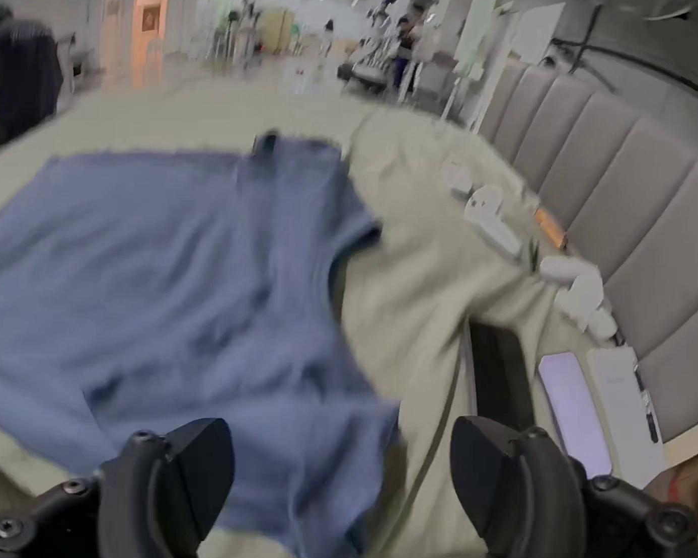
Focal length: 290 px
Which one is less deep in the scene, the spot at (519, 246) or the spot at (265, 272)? the spot at (265, 272)
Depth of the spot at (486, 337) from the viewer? 27.8 cm
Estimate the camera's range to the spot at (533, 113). 61.5 cm
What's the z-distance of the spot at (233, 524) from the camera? 13.0 cm
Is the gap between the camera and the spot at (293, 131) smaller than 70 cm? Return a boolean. true
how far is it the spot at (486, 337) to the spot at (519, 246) 19.6 cm
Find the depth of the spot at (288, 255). 31.0 cm
